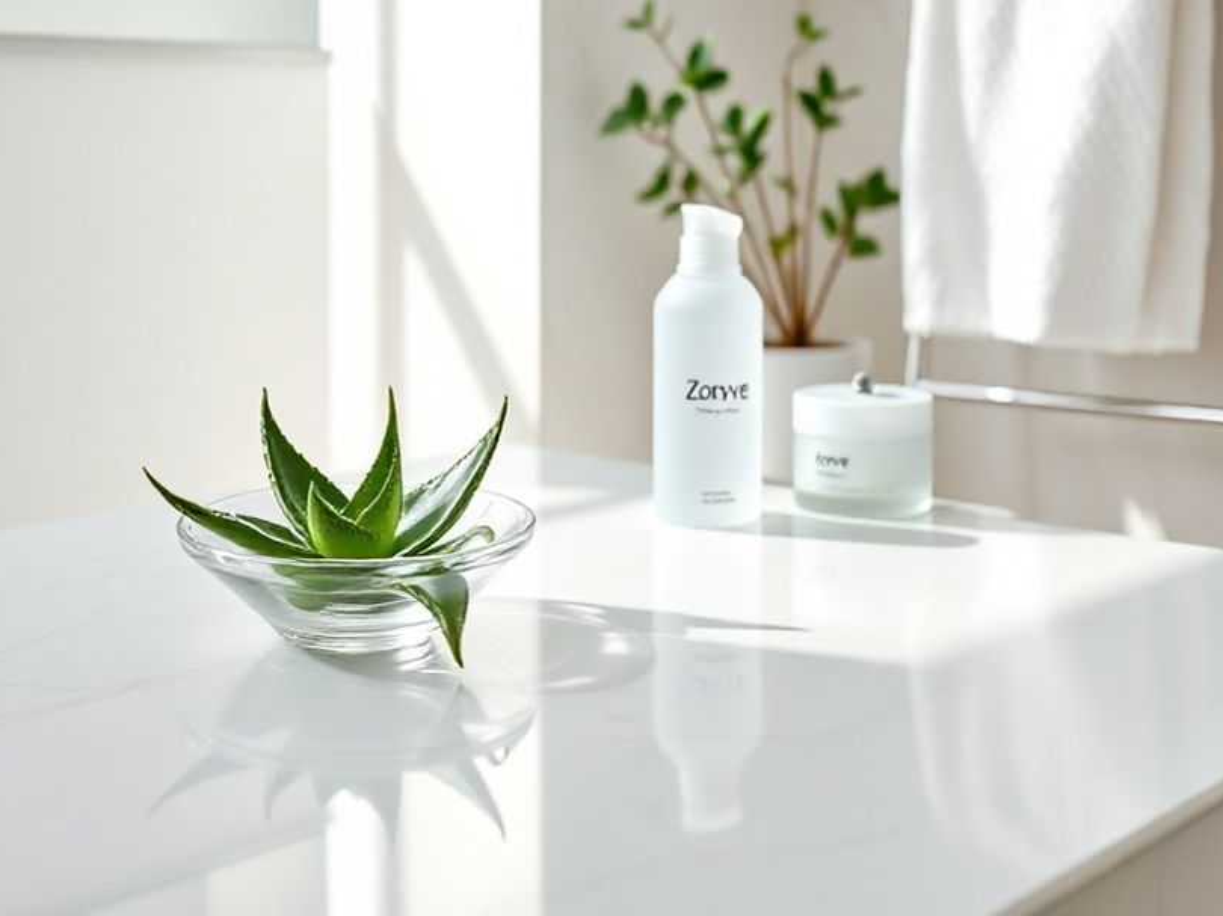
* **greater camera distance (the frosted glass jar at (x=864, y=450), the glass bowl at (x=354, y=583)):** the frosted glass jar
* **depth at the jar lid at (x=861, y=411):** 5 ft
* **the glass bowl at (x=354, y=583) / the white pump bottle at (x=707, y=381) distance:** 1 ft
